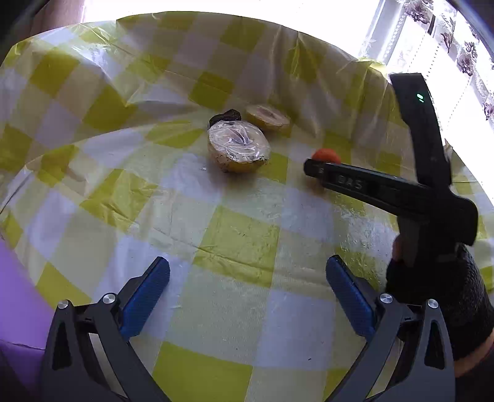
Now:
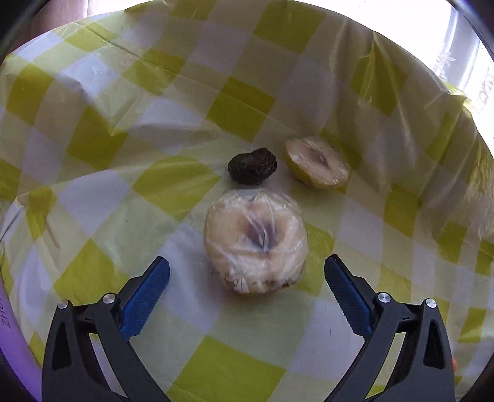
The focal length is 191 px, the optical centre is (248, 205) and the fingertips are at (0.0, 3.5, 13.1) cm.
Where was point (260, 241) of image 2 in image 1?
[241, 140]
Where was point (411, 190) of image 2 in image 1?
[341, 133]
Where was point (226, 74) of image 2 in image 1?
[201, 69]
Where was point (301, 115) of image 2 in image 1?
[253, 91]
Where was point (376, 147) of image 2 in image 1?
[307, 106]
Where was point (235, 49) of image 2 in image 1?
[207, 52]
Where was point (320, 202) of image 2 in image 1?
[273, 140]
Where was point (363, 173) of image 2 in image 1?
[301, 126]
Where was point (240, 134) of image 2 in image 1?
[213, 107]
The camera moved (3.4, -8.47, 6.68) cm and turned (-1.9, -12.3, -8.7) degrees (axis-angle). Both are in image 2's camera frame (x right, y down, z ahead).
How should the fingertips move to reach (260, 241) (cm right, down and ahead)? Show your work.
Match in image 1: (241, 140)
Lens distortion: small
With the camera's turn undone = (241, 140) rotated by (1.9, 12.3, 8.7) degrees = (293, 134)
Parallax in y = 134 - 241 = -107 px
Pixels from centre = 134 - 205 = -71 px
Depth = (focal length * move down - pixels from centre * move ahead) / parallax = (191 * (-8.47) - (-71) * 6.68) / (-107) = (-1617.77 - (-474.28)) / (-107) = -1143.49 / (-107) = 10.7 cm
Right of the camera = (x - centre x) * depth / focal length = (260 - 248) * 10.7 / 191 = 0.7 cm
Down from the camera = (y - centre y) * depth / focal length = (241 - 205) * 10.7 / 191 = 2.0 cm
Offset = (right, down, depth) - fingertips = (0.7, 2.0, 10.7) - (0.0, 3.5, 13.1) = (0.7, -1.5, -2.4) cm
Would closing now pinch that exact spot? no
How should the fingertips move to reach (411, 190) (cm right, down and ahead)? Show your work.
Match in image 1: (341, 133)
Lens distortion: too large to triangulate
Depth by eye: about 17.1 cm
Right of the camera: about 20.2 cm
Down from the camera: about -1.9 cm
Offset = (right, down, depth) - fingertips = (20.2, -1.9, 17.1) - (0.0, 3.5, 13.1) = (20.2, -5.4, 4.0) cm
Would closing now pinch that exact spot? no
